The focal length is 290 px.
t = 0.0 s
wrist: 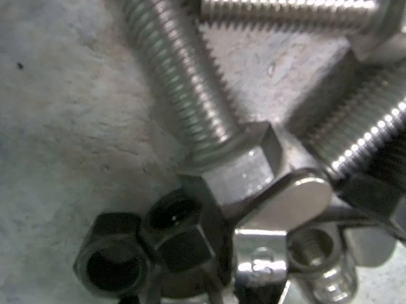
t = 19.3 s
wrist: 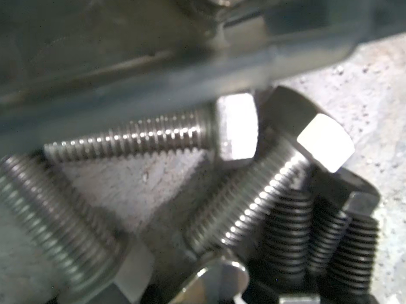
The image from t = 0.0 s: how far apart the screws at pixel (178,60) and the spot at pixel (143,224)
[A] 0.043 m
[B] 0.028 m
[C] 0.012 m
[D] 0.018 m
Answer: A
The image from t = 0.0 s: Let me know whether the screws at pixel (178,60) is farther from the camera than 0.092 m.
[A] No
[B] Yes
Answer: A
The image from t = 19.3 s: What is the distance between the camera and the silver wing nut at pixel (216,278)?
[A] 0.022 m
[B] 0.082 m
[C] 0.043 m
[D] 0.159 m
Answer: B
